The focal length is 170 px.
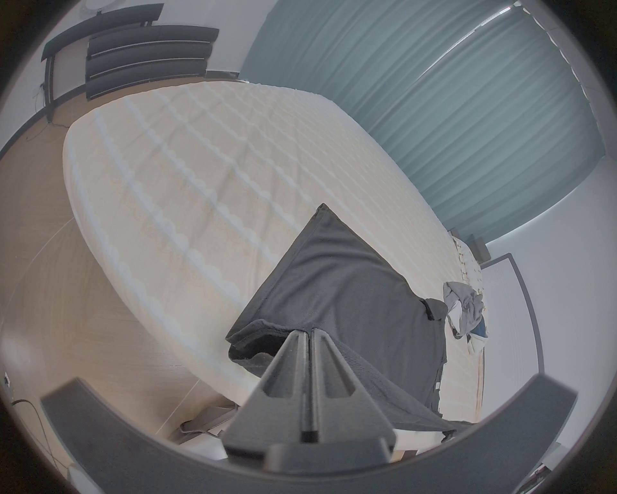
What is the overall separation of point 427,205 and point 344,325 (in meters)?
1.272

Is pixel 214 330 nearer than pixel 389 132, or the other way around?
pixel 214 330

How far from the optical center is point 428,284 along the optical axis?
1.611ft

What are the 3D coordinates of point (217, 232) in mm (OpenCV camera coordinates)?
(-121, -19, 209)

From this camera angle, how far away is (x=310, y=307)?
0.232 meters

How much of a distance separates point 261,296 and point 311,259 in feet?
0.330

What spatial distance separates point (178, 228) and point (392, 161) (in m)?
1.274

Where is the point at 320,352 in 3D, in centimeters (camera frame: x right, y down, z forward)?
(0.6, 4.9, 6.9)

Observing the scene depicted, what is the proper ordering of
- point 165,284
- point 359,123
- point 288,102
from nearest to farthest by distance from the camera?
1. point 165,284
2. point 288,102
3. point 359,123

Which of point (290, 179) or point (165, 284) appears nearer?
point (165, 284)

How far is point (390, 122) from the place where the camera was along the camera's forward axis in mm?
1128

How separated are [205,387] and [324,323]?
6.84 inches

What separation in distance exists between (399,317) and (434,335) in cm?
21.4

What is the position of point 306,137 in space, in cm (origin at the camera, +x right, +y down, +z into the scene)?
(-0.1, -33.7, 45.9)

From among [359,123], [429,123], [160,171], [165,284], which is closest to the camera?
[165,284]

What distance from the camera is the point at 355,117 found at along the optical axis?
4.040ft

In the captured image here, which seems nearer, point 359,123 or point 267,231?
point 267,231

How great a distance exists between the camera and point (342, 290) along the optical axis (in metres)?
0.275

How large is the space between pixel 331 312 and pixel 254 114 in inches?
20.53

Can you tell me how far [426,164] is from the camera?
1.187m

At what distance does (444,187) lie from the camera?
1.214 meters

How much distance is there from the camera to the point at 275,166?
32.4 centimetres

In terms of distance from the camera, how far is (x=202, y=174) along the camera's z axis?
22.5 cm
